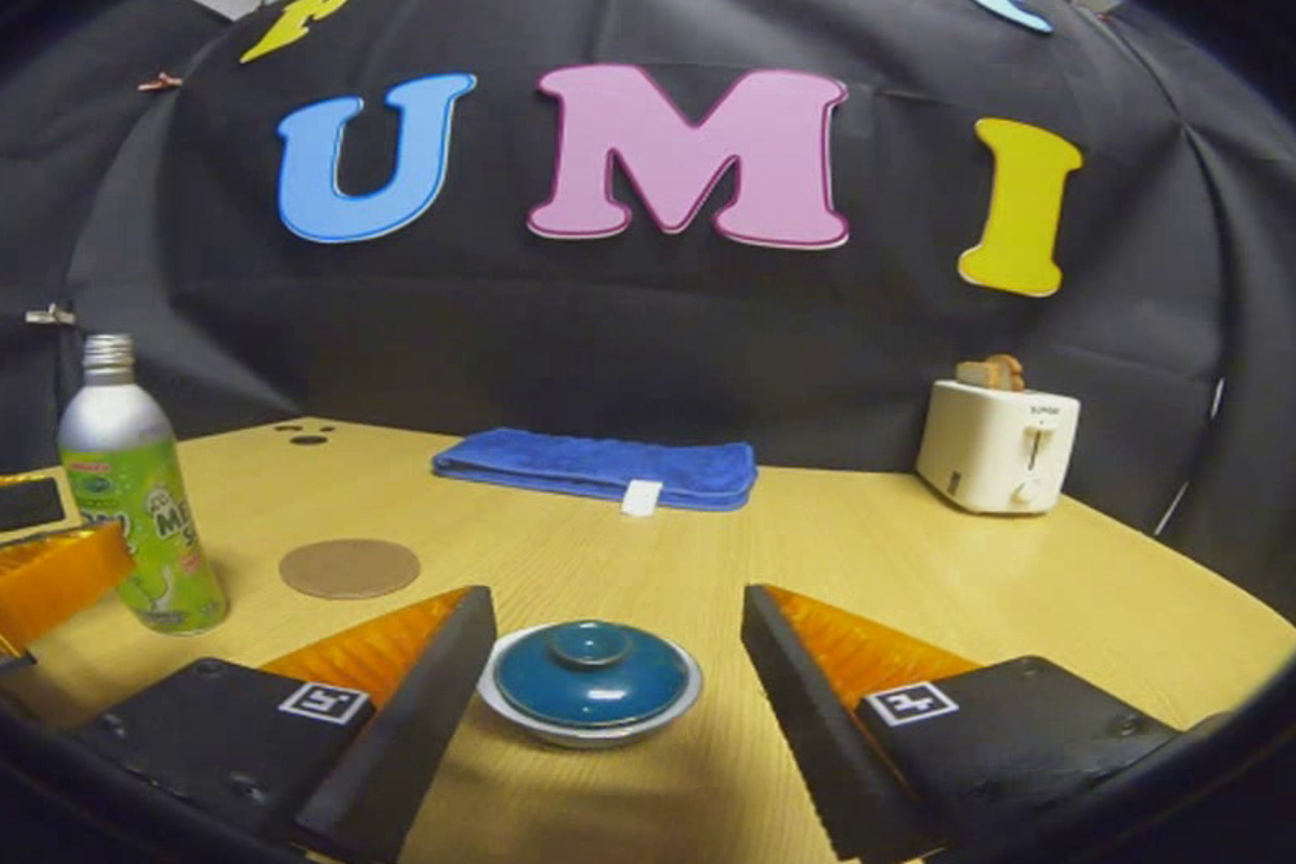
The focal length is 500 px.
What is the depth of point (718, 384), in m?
0.581
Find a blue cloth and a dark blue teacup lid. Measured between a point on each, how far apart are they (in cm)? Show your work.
Blue cloth: pixel (499, 458), depth ≈ 53.0 cm
Dark blue teacup lid: pixel (587, 673), depth ≈ 14.6 cm
Offset across the image ≈ 13.4 cm
Depth offset = 53.0 - 14.6 = 38.4 cm
Distance = sqrt(offset across the image^2 + depth offset^2) = sqrt(13.4^2 + 38.4^2) = 40.7 cm
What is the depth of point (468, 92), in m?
0.440
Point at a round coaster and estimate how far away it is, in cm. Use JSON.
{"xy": [353, 567], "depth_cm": 27.3}
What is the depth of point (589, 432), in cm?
63.3
